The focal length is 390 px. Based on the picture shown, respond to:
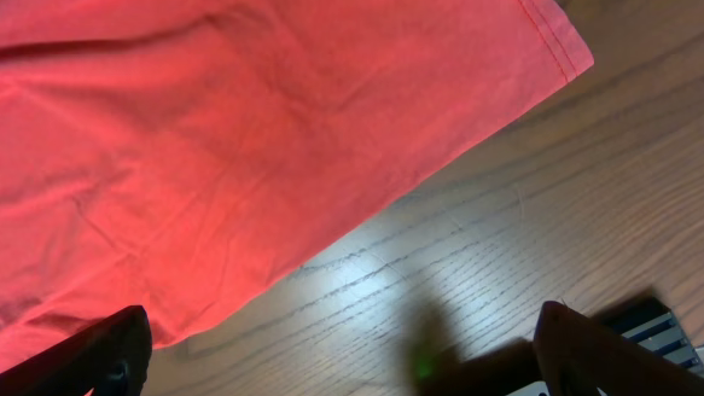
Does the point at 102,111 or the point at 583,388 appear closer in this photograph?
the point at 583,388

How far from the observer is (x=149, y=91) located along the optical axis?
283mm

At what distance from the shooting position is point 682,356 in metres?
0.301

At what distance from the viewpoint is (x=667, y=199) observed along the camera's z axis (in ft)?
0.946

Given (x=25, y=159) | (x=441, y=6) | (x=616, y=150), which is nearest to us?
(x=441, y=6)

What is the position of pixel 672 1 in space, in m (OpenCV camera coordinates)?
(0.203, -0.125, 0.252)

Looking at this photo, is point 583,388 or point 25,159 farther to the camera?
point 25,159

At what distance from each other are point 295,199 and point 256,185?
1.25 inches

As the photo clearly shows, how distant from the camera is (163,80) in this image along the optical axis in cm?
28.0

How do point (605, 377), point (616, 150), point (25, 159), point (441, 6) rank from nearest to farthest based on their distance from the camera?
point (605, 377) < point (441, 6) < point (616, 150) < point (25, 159)

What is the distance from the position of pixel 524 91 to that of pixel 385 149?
0.103m

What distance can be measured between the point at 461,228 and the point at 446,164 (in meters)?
0.052

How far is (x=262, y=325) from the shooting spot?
337mm

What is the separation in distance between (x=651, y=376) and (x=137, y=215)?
333 mm

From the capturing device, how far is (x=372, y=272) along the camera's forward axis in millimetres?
317

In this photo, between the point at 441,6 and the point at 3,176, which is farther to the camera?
the point at 3,176

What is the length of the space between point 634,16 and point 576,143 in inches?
3.37

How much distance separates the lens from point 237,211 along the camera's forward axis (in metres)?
0.307

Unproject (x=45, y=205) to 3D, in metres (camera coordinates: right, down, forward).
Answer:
(-0.254, 0.007, 0.313)

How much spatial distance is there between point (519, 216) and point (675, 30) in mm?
153

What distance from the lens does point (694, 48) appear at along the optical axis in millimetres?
259

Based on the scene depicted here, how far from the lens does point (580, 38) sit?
0.259 metres

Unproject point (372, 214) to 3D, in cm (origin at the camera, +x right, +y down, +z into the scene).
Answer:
(1.6, 1.2, 30.3)
